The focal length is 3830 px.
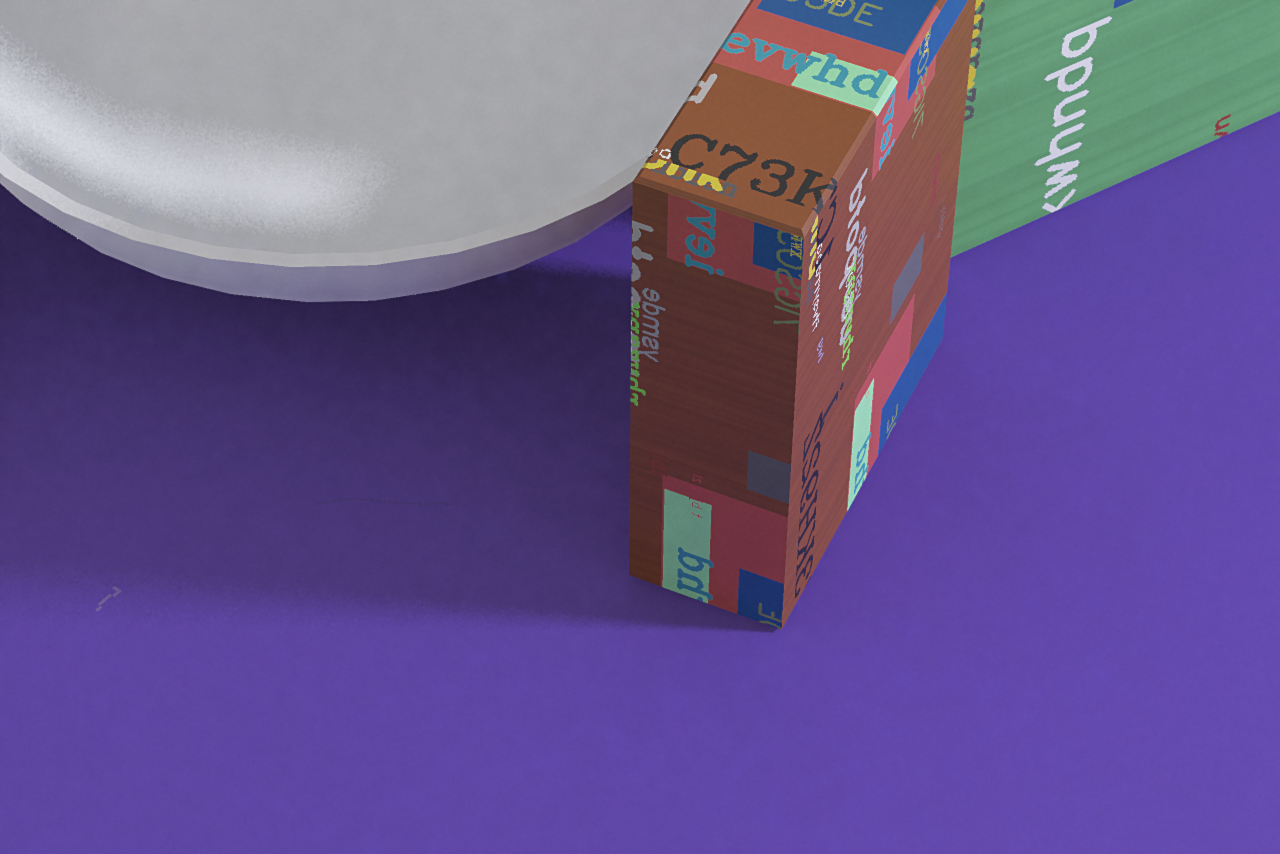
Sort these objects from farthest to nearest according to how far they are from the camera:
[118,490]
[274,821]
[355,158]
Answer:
[355,158] > [118,490] > [274,821]

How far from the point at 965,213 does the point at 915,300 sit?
0.04 meters

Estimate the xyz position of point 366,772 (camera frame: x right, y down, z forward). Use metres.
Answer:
(-0.044, 0.056, 0.620)

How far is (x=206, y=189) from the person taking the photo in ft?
2.30

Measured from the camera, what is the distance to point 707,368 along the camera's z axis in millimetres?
600

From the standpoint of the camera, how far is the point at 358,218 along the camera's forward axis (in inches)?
27.44

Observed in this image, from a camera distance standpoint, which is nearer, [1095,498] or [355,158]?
[1095,498]

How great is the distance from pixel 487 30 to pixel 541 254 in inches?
3.35

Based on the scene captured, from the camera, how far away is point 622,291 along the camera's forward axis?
2.269 feet

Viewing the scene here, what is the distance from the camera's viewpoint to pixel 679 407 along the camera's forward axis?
0.61 meters

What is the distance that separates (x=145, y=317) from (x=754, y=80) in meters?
0.15

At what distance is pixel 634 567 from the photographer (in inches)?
25.38

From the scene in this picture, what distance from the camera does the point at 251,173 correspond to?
705 millimetres

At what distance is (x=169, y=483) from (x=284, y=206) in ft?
0.21

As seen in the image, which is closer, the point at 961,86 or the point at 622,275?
the point at 961,86

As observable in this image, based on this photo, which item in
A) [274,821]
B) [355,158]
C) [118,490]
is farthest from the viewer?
[355,158]

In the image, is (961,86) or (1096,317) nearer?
(961,86)

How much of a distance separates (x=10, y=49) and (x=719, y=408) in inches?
6.99

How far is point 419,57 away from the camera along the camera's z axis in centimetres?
72.5

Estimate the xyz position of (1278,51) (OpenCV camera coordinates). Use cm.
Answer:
(11.8, -7.0, 70.9)

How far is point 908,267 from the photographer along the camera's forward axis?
64.0 centimetres

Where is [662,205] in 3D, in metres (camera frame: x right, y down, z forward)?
(0.003, -0.033, 0.578)

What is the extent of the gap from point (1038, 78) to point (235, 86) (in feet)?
0.50
